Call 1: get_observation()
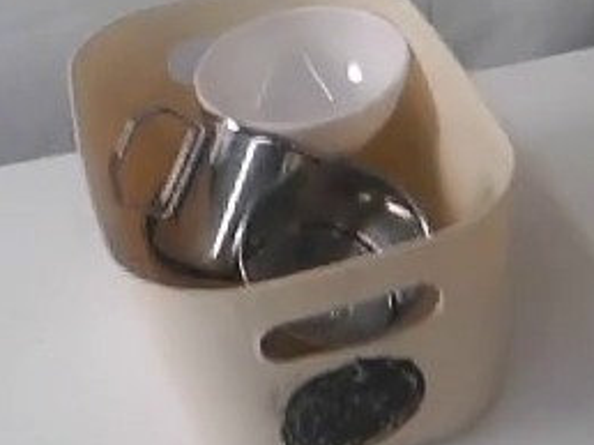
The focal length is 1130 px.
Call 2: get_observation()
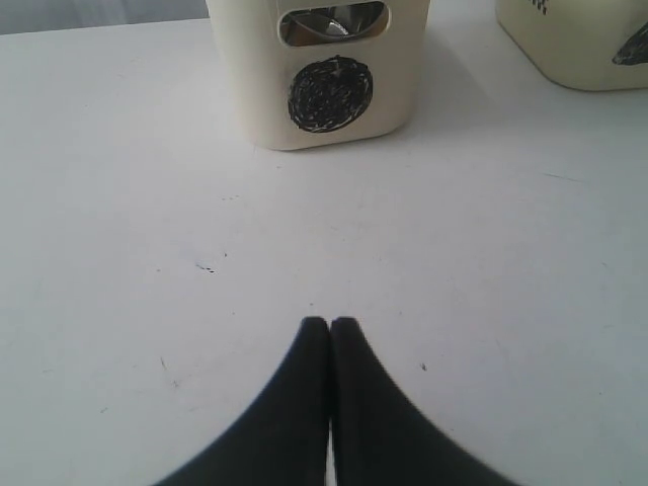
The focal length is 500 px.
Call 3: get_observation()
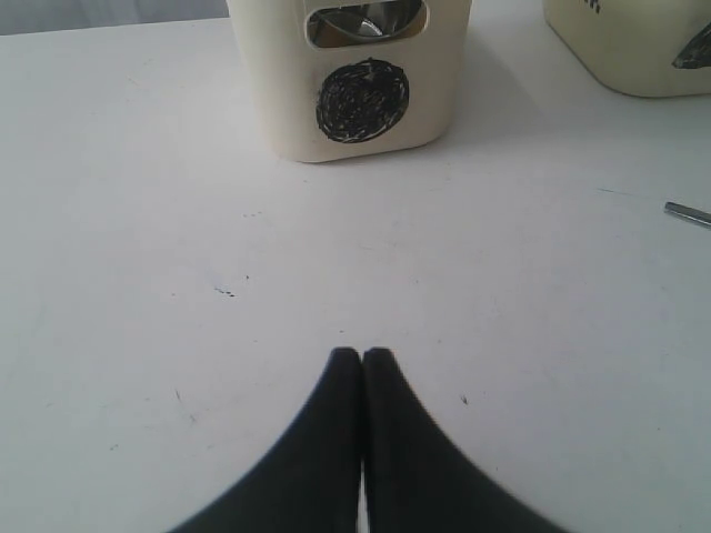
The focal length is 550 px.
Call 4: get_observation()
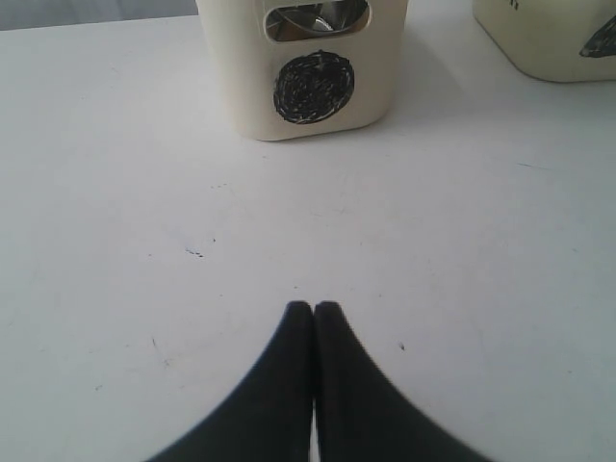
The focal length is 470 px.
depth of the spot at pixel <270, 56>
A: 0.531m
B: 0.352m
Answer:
B
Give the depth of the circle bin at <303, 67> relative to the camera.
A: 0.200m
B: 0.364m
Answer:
B
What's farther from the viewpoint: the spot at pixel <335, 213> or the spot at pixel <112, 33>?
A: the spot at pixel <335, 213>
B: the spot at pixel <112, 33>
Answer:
B
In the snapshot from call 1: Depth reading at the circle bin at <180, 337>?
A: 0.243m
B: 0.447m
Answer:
B
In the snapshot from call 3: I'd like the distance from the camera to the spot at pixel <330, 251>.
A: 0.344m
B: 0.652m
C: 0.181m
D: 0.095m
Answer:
A
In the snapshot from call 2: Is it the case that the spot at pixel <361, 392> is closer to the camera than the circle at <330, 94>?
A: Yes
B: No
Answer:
A
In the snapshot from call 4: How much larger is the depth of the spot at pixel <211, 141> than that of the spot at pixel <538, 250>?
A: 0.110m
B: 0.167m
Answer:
A
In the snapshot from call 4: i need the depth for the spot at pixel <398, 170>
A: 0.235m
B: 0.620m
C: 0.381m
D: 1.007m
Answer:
C
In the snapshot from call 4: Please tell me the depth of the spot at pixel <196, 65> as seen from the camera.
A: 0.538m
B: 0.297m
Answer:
A
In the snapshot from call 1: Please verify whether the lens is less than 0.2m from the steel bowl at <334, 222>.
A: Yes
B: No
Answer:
B
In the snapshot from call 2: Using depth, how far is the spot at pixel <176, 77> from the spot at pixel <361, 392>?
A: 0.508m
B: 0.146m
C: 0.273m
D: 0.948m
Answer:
A
